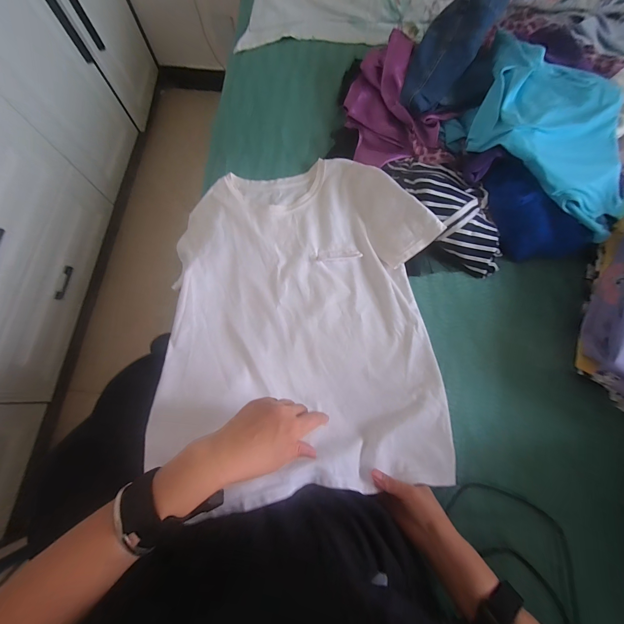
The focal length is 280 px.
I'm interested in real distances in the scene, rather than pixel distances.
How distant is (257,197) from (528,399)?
2.024 feet

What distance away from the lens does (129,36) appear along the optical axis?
1.113 metres

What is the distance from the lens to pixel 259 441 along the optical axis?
29.3 centimetres

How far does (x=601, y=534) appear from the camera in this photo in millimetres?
425

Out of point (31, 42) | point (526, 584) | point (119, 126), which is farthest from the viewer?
point (119, 126)

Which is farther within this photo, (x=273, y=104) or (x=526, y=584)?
(x=273, y=104)

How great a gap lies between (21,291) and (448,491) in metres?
1.137

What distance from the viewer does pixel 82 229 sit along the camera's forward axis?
0.959 m

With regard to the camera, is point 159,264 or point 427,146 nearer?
point 427,146

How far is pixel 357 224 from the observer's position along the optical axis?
549 mm

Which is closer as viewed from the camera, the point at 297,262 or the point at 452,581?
the point at 452,581

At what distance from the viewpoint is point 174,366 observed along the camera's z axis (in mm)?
475

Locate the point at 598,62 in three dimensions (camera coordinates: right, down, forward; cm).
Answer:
(55.8, -48.6, 55.3)

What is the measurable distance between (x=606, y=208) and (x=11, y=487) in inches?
61.99

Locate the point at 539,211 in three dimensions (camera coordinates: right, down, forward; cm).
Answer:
(39.3, -17.3, 49.1)

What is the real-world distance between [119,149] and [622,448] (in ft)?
5.466

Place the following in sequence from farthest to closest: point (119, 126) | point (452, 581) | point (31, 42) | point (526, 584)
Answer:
point (119, 126) > point (31, 42) > point (526, 584) > point (452, 581)

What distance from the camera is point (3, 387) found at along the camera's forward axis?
0.766m

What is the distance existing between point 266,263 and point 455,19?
0.590m

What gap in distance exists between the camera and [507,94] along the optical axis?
1.603 ft

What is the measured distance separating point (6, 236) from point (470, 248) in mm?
1103

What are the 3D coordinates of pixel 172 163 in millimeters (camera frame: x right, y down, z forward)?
(-594, -631, 1207)

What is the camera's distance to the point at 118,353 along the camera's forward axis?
3.552ft
